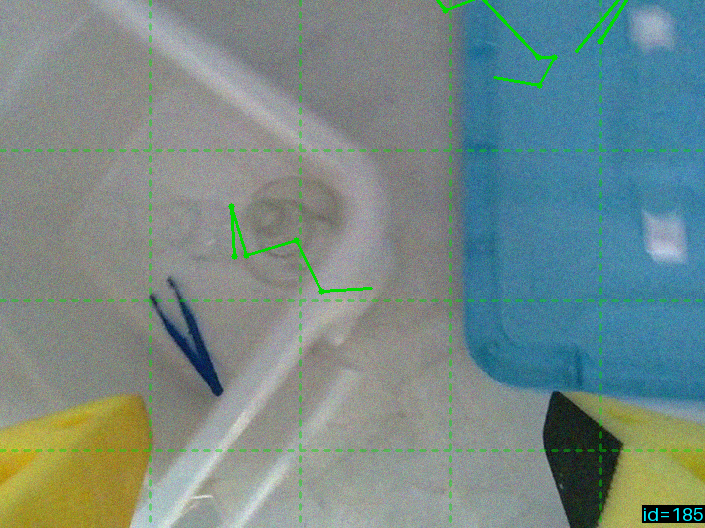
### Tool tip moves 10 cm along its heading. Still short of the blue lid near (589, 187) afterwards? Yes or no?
yes

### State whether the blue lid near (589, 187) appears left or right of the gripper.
right

